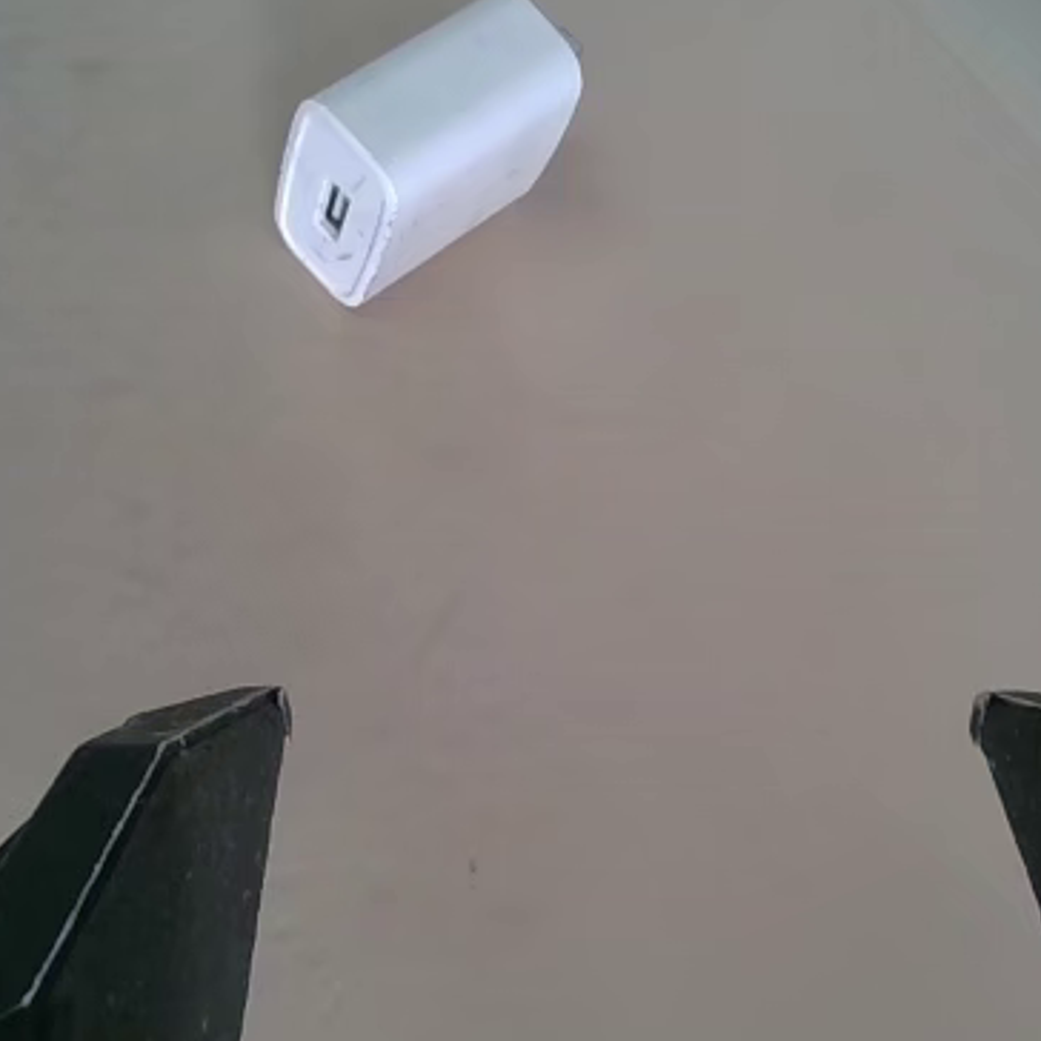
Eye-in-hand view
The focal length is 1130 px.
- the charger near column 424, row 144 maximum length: 57 mm
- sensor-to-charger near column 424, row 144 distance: 171 mm
